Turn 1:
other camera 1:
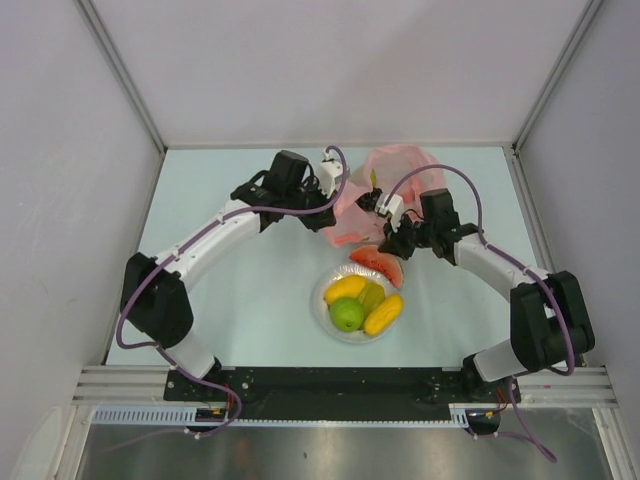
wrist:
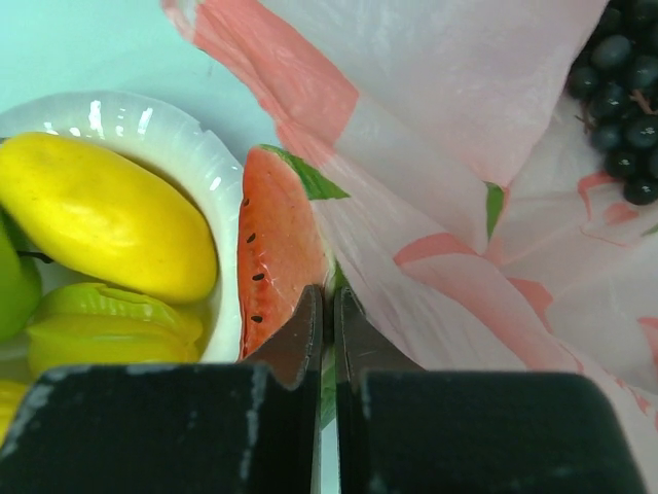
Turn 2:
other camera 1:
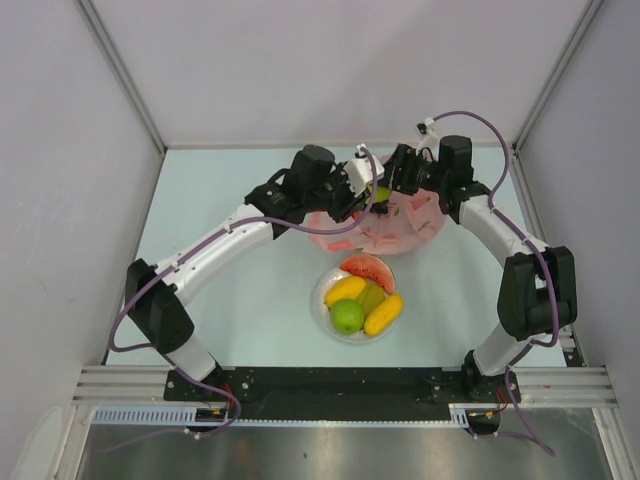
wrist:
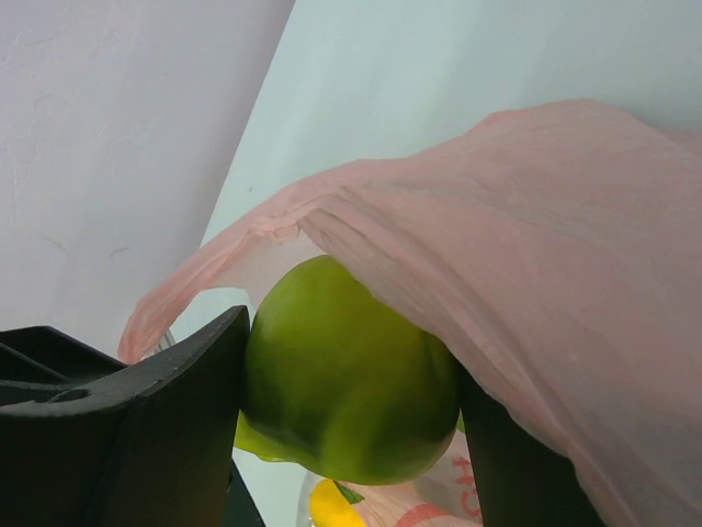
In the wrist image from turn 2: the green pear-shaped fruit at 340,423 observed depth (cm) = 11
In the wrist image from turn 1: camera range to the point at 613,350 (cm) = 22
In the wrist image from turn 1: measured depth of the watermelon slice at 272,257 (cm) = 17
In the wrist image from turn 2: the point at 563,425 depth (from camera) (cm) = 7
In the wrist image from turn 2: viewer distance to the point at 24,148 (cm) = 62
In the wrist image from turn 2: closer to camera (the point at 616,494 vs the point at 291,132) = point at 616,494
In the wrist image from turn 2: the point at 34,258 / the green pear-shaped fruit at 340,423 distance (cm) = 76
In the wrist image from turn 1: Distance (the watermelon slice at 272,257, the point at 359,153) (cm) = 6
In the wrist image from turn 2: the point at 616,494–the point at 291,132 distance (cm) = 62
